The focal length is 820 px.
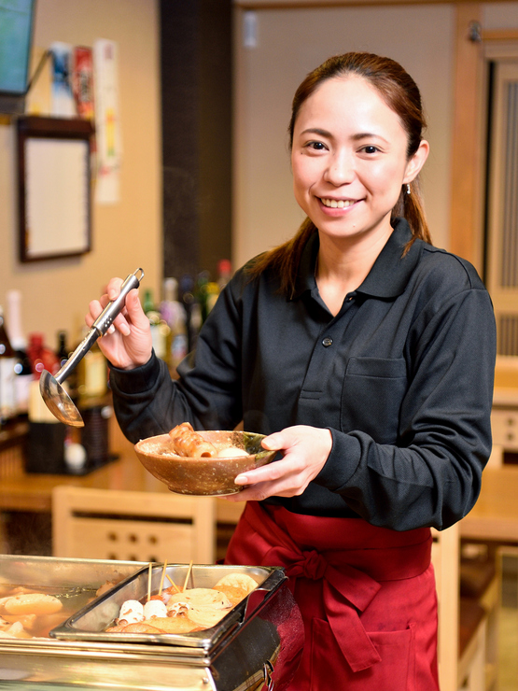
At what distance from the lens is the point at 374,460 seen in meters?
0.96

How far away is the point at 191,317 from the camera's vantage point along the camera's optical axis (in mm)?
3305

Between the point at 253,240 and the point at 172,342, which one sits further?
the point at 253,240

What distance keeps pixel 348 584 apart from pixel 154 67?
9.23ft

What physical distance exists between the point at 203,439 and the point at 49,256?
67.7 inches

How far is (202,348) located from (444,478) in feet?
1.56

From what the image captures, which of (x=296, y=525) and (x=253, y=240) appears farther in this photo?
(x=253, y=240)

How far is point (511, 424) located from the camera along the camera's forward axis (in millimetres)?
2551

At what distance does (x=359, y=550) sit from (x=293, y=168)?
1.76ft

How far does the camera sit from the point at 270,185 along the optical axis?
157 inches

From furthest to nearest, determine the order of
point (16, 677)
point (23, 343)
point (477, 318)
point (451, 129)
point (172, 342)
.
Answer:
point (451, 129) > point (172, 342) > point (23, 343) > point (477, 318) > point (16, 677)

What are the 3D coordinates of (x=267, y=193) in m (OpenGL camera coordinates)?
(0.04, 0.74, -3.99)

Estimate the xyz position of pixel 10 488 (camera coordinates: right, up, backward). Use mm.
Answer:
(-629, -363, -2080)

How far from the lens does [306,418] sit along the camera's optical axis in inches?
44.9

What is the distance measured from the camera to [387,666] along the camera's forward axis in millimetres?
1114

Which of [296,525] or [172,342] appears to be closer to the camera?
[296,525]

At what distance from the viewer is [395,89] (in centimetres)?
111

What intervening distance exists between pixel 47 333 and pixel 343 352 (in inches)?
67.3

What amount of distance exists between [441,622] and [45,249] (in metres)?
1.62

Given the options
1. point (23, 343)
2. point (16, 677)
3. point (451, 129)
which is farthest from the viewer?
point (451, 129)

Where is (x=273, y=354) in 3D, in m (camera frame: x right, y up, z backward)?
(0.02, -0.01, -1.19)

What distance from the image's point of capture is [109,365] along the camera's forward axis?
46.6 inches

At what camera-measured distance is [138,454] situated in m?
0.97
